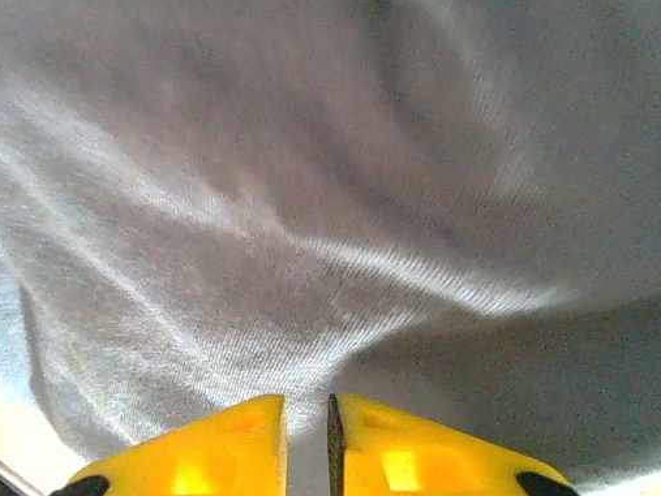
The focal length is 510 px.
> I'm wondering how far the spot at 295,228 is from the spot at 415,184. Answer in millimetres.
32 mm
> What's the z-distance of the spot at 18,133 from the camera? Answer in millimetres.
146 mm
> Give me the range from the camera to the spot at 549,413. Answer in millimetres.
109 mm
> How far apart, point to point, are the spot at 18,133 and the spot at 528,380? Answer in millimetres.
152 mm
